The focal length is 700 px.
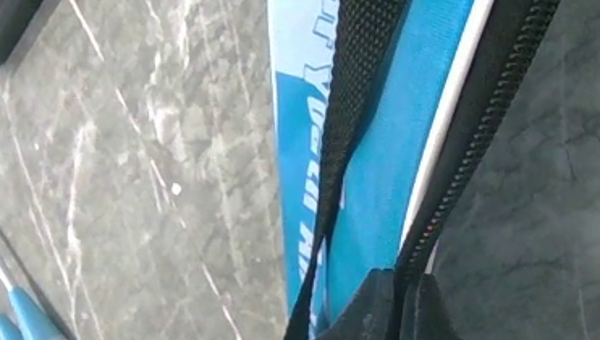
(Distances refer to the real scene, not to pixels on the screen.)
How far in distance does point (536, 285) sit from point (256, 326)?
16.6 cm

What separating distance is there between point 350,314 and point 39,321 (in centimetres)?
44.0

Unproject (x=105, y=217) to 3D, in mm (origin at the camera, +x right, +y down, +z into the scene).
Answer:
(-110, 28, 433)

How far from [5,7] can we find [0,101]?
0.312 feet

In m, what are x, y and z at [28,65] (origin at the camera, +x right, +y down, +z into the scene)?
(-0.153, -0.059, 0.440)

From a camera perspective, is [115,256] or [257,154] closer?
[257,154]

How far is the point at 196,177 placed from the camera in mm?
363

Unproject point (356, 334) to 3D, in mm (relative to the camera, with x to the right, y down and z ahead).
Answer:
(8, 24, 103)

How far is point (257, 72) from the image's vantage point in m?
0.314

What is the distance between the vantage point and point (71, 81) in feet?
1.355

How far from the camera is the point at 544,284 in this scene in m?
0.244

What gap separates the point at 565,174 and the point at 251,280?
0.181 metres

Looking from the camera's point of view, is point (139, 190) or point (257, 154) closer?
point (257, 154)

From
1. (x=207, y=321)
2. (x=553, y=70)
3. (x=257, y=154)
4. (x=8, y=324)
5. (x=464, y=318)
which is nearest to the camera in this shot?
(x=553, y=70)

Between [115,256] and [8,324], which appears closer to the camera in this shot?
[115,256]

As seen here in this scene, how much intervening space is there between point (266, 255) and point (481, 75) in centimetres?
22.4

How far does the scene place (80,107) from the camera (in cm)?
41.6

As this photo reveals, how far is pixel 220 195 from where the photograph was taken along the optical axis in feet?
1.165

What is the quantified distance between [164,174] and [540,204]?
8.28 inches

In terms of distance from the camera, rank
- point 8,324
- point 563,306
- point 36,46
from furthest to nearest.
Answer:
point 8,324 > point 36,46 > point 563,306

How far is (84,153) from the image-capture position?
427 mm

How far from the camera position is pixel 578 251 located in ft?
0.758

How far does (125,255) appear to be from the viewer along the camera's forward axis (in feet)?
1.412
